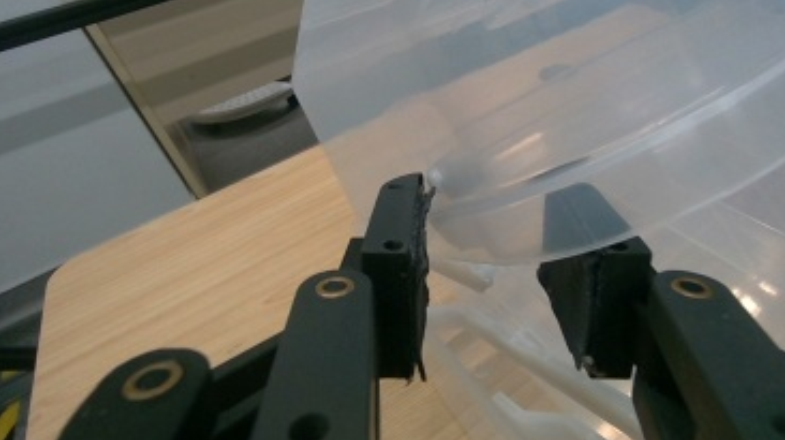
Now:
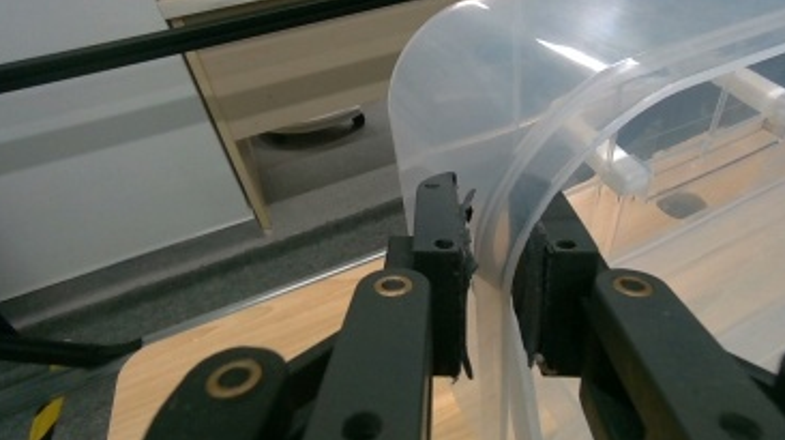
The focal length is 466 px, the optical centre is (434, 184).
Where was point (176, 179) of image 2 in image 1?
[108, 171]
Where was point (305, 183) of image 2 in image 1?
[246, 165]
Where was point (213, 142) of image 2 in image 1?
[141, 130]
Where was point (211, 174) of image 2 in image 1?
[144, 163]
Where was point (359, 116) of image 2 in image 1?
[292, 97]
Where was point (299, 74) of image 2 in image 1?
[218, 50]
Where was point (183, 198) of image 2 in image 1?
[119, 191]
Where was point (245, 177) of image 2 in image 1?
[180, 161]
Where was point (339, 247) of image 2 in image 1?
hidden
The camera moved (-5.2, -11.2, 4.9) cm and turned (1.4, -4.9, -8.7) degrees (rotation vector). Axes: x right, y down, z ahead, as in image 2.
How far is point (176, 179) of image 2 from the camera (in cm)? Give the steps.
Match in image 1: (108, 171)
Lens distortion: small
Without the rotation = (108, 171) rotated by (-1.4, 4.9, 8.7) degrees = (169, 139)
Shift in y = 139 - 179 = -40 px
Pixels from centre = 139 - 184 = -45 px
Depth = (focal length * move down - pixels from centre * move ahead) / shift = (466 * (-11.2) - (-45) * 4.9) / (-40) = (-5219.2 - (-220.5)) / (-40) = -4998.7 / (-40) = 125.0 cm
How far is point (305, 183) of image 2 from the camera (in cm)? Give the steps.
Match in image 1: (246, 165)
Lens distortion: small
Without the rotation = (246, 165) rotated by (-1.4, 4.9, 8.7) degrees = (295, 152)
Shift in y = 152 - 183 = -31 px
Pixels from centre = 152 - 184 = -32 px
Depth = (focal length * move down - pixels from centre * move ahead) / shift = (466 * (-11.2) - (-32) * 4.9) / (-31) = (-5219.2 - (-156.8)) / (-31) = -5062.4 / (-31) = 163.3 cm
